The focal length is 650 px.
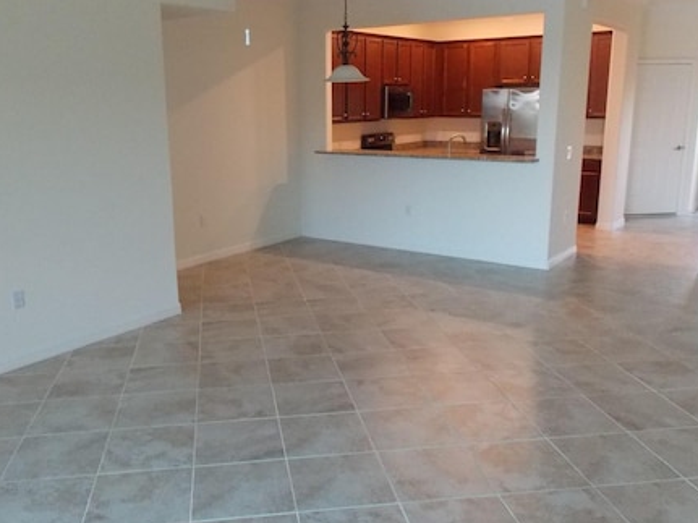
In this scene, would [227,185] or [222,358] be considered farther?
[227,185]

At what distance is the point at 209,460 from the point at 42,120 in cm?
234

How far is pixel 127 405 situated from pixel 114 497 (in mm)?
855

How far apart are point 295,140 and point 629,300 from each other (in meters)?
3.88

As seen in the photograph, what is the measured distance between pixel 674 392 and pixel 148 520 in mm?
2826

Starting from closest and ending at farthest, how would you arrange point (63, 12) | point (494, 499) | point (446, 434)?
point (494, 499), point (446, 434), point (63, 12)

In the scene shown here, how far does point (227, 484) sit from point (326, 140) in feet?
16.7

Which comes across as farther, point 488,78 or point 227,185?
point 488,78

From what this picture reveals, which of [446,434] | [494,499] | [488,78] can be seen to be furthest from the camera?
[488,78]

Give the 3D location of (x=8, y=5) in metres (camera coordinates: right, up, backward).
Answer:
(-1.94, 1.46, -3.55)

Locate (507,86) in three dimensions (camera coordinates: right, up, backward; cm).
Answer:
(199, 220, -827)

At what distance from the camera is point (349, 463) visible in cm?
289

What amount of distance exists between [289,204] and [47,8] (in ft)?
12.8

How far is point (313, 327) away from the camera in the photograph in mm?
4606

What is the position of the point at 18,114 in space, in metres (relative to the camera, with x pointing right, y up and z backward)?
(-1.95, 0.87, -3.69)

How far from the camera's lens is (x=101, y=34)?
404cm

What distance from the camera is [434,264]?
6.37 m

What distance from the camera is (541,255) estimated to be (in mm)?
6150

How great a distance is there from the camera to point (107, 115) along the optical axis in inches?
165

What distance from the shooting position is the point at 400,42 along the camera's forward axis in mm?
8059

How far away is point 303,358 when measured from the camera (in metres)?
4.05

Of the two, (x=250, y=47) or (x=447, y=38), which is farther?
(x=447, y=38)

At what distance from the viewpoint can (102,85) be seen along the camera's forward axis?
4112 millimetres
